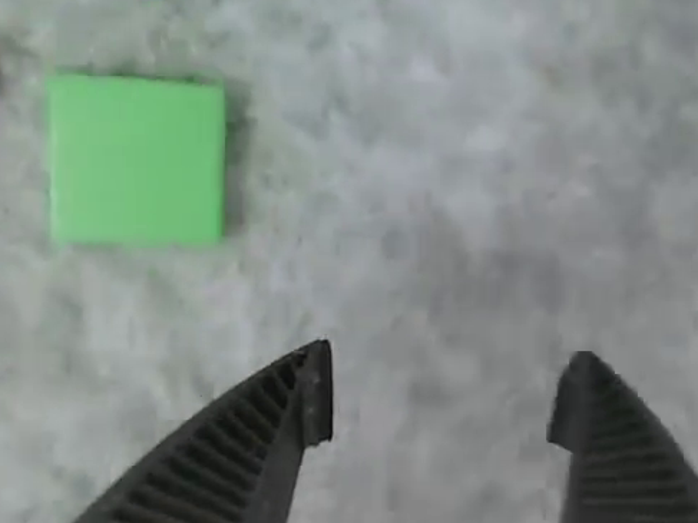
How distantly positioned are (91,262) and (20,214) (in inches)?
0.77

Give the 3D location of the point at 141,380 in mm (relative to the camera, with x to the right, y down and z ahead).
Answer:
(-55, 31, 174)

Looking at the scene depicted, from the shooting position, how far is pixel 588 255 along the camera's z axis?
19.2 centimetres

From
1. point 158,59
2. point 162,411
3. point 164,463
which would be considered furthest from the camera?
point 162,411

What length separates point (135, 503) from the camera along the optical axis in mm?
88

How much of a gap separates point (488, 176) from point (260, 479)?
113mm

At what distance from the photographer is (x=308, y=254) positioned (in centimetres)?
17.4

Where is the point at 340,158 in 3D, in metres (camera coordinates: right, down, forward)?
(-0.002, -0.027, 0.169)

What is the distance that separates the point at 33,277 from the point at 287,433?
0.292ft

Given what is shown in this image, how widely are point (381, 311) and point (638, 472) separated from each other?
9.7 cm

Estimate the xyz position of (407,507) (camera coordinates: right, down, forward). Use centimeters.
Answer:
(1.8, 7.6, 20.1)

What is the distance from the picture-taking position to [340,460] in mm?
192

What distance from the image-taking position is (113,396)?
6.83 inches

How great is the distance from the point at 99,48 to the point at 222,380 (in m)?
0.09

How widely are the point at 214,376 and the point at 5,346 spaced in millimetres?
52

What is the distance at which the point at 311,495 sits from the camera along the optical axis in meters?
0.19

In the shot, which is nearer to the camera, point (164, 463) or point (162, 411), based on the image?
point (164, 463)

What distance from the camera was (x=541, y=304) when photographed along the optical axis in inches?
7.57

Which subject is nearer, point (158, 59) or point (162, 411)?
point (158, 59)

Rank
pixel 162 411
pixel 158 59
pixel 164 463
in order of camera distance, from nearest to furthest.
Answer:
1. pixel 164 463
2. pixel 158 59
3. pixel 162 411

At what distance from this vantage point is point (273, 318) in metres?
0.18

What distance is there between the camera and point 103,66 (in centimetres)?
15.3
